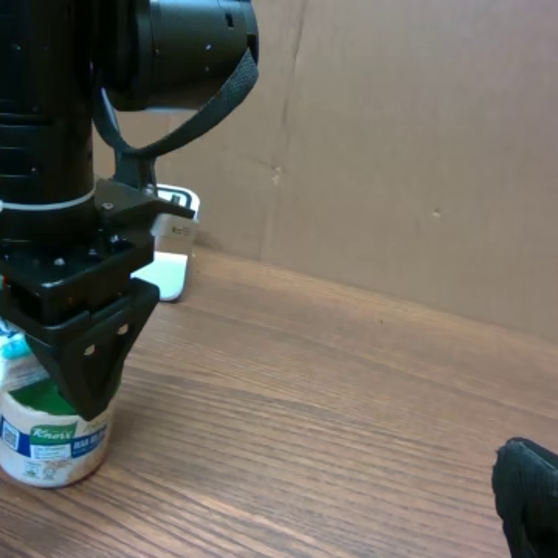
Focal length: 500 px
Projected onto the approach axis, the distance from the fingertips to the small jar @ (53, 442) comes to 5 inches.
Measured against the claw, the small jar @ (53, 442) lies left.
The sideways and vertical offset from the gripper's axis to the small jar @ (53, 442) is 4 inches to the left and 5 inches down.
